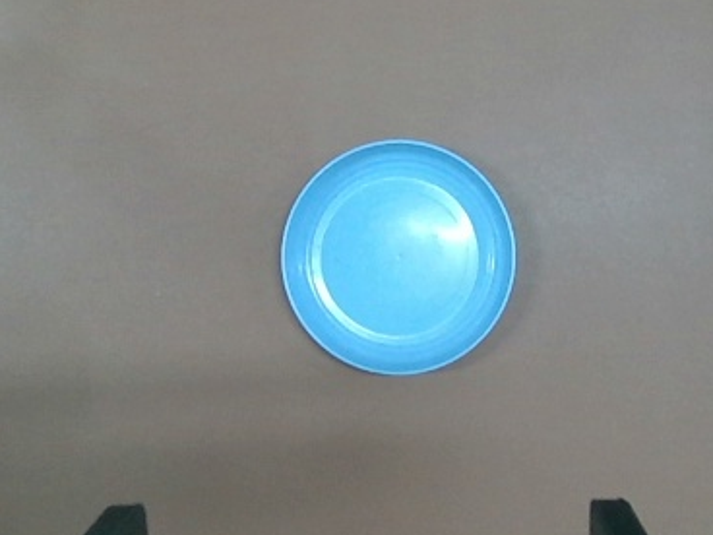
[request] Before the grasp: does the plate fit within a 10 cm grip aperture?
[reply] no
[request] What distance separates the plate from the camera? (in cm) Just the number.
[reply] 64.4
